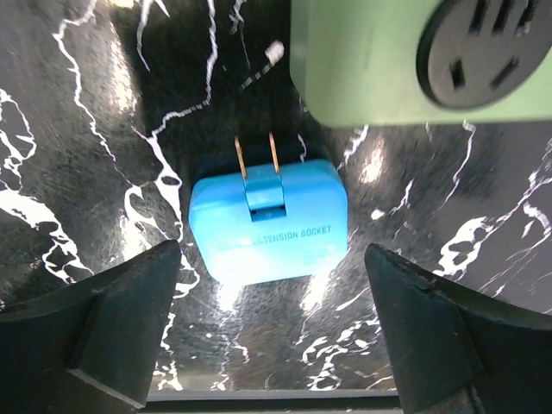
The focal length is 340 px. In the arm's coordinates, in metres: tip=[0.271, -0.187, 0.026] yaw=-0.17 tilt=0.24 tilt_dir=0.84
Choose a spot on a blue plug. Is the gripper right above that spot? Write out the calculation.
Blue plug: at (267, 220)
Going straight down, the gripper lands at: (272, 253)
Offset right in the image ≈ -0.002 m
Offset up in the image ≈ 0.020 m
Image right, in the arm's axes = (cos(yaw), sin(yaw)) = (cos(-0.17), sin(-0.17)) = (0.986, -0.169)
Image up, in the arm's axes = (-sin(yaw), cos(yaw)) = (0.169, 0.986)
Move = offset right · image right + offset up · image up = -0.002 · (0.986, -0.169) + 0.020 · (0.169, 0.986) = (0.001, 0.020) m
Target = tip + move = (0.271, -0.187) + (0.001, 0.020) = (0.272, -0.167) m
Distance to move = √(0.001² + 0.020²) = 0.02002 m
Lined up (within 0.02 m)? 0.02002 ≥ 0.02, so no
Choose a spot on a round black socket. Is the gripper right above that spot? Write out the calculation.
Round black socket: at (483, 43)
Going straight down, the gripper lands at: (272, 253)
Offset right in the image ≈ 0.052 m
Offset up in the image ≈ 0.089 m
Image right, in the arm's axes = (cos(yaw), sin(yaw)) = (cos(-0.17), sin(-0.17)) = (0.986, -0.169)
Image up, in the arm's axes = (-sin(yaw), cos(yaw)) = (0.169, 0.986)
Move = offset right · image right + offset up · image up = 0.052 · (0.986, -0.169) + 0.089 · (0.169, 0.986) = (0.066, 0.079) m
Target = tip + move = (0.271, -0.187) + (0.066, 0.079) = (0.337, -0.108) m
Distance to move = √(0.066² + 0.079²) = 0.103 m
Lined up (within 0.02 m)? 0.103 ≥ 0.02, so no
